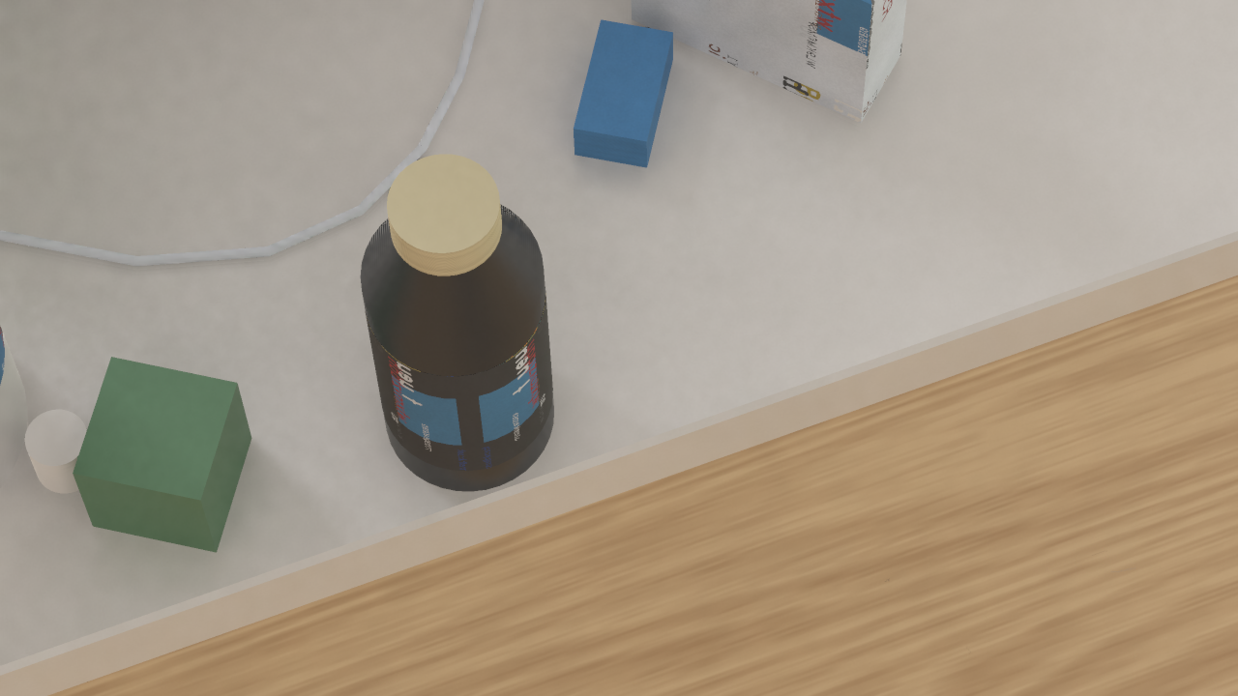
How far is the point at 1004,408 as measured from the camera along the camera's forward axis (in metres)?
1.852

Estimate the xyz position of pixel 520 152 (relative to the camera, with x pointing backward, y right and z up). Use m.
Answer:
(-1.076, -0.030, 0.061)

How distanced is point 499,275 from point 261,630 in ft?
2.941

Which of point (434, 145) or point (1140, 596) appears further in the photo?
point (1140, 596)

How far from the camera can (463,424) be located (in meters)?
0.983

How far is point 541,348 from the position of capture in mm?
976

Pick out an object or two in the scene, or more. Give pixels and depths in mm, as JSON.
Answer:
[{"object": "cap", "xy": [55, 449], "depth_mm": 1011}, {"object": "cube", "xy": [162, 454], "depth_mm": 990}]

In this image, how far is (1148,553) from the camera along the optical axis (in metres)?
1.814

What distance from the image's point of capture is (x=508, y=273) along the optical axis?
3.076 ft

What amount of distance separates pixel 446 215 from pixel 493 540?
916 millimetres

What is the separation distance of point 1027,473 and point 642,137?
815 mm

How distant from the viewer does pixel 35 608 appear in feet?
3.316

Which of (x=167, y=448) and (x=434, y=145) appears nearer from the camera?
(x=167, y=448)

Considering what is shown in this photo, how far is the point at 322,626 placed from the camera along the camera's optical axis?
1.803 m

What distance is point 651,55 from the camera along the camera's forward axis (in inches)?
42.19

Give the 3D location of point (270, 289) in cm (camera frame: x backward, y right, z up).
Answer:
(-105.6, -10.6, 1.8)

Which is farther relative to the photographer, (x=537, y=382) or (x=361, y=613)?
(x=361, y=613)

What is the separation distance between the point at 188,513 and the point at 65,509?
1.95 inches
